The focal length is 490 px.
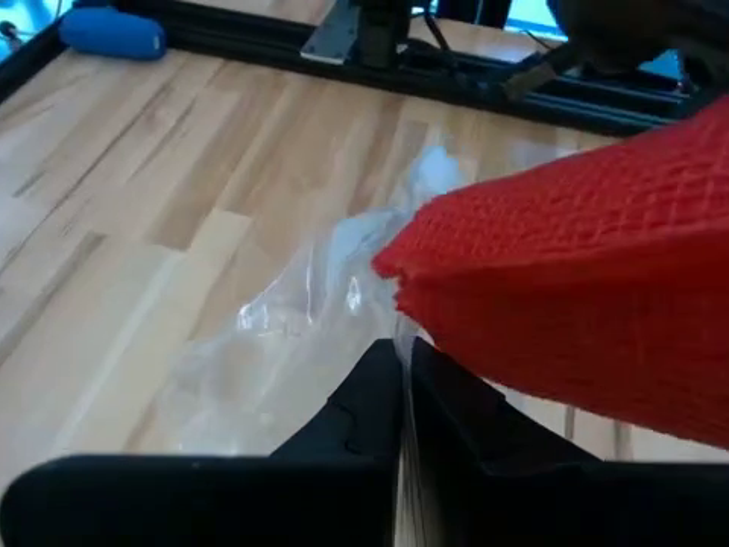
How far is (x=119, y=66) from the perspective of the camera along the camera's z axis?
0.556 m

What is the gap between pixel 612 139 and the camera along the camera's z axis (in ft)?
1.797

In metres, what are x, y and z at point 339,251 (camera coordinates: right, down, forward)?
(-0.022, -0.018, 0.414)

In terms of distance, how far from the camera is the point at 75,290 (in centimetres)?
37.2

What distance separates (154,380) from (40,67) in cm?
43.7

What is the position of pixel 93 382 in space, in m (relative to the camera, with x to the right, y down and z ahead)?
(-0.190, 0.076, 0.332)

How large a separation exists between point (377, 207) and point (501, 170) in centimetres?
14.2

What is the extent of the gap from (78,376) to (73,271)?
9.5 cm

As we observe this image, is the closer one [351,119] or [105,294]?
[105,294]

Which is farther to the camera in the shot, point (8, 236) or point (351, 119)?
point (351, 119)

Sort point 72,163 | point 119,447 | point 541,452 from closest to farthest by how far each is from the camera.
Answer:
point 541,452, point 119,447, point 72,163

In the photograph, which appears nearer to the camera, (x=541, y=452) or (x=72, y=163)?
(x=541, y=452)

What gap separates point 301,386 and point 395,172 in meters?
0.242

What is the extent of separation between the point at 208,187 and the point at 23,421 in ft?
0.785

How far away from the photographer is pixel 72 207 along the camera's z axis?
1.384ft

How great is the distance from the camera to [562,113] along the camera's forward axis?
0.542 m

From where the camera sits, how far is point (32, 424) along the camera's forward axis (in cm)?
31.1

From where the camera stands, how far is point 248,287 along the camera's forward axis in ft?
1.270

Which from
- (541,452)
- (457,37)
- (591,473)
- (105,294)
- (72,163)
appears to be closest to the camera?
(591,473)

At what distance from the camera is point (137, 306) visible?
14.52 inches

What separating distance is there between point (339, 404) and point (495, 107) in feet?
1.782

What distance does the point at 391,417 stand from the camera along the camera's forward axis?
0.233ft

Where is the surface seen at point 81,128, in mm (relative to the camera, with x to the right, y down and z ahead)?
(-290, -149, 487)
